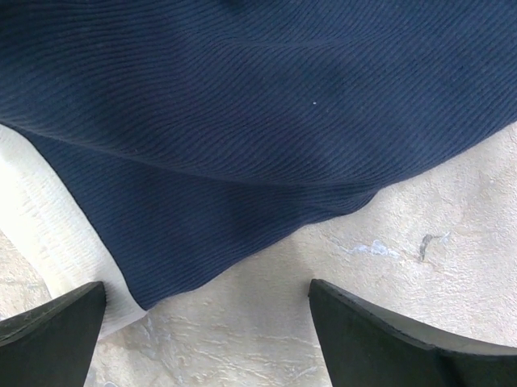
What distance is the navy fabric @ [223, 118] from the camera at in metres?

0.129m

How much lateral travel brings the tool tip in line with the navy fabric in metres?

right 0.007m

